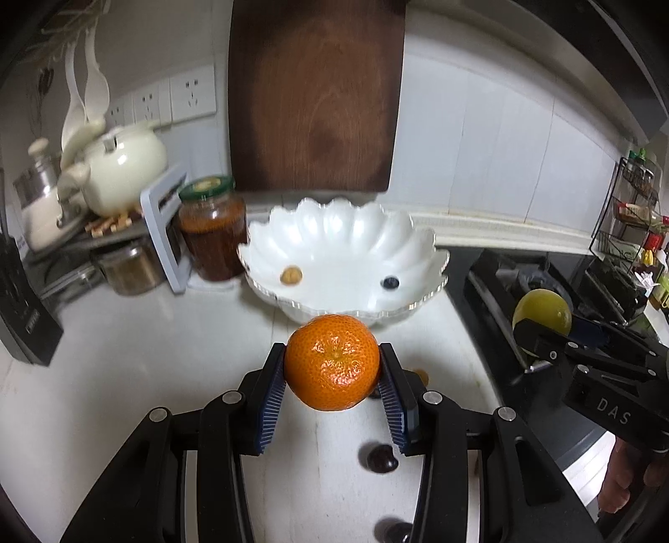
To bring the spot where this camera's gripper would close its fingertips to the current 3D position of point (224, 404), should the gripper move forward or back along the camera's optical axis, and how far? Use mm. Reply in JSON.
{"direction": "back", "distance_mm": 63}

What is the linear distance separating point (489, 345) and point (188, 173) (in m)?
0.55

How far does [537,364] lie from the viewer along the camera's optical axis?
0.25 metres

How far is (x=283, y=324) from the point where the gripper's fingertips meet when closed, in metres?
0.20

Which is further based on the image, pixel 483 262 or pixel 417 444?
pixel 483 262

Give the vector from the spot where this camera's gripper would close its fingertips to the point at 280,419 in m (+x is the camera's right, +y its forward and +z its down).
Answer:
(-0.050, 0.092, 0.098)

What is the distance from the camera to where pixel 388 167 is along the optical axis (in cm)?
39.4

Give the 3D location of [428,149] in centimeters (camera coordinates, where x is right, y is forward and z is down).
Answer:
(18.0, 40.6, -24.7)

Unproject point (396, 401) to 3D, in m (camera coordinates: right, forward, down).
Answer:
(0.021, 0.074, 0.038)

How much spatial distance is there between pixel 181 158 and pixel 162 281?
225 mm

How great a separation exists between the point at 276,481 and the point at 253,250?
0.28m

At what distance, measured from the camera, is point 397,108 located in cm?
32.9

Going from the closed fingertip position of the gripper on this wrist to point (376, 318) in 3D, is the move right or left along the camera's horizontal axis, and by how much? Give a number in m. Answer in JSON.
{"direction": "right", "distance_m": 0.045}

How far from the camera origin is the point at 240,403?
0.229 ft

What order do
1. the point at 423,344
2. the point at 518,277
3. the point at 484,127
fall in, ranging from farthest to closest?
the point at 484,127
the point at 518,277
the point at 423,344

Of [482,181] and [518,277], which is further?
[482,181]

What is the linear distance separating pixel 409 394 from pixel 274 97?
16.14 inches

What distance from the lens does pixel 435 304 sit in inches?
13.89

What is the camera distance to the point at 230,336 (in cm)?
29.7

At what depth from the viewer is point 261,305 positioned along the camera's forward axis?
1.113ft

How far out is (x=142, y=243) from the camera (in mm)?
297

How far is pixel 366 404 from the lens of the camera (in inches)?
9.39

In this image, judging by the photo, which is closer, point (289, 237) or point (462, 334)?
point (462, 334)

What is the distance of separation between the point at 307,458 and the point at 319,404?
0.15 meters

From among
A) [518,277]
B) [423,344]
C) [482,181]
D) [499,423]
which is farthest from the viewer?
[482,181]

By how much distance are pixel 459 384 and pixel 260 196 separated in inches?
17.22

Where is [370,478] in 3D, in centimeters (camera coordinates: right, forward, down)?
(3.5, 17.9, 17.4)
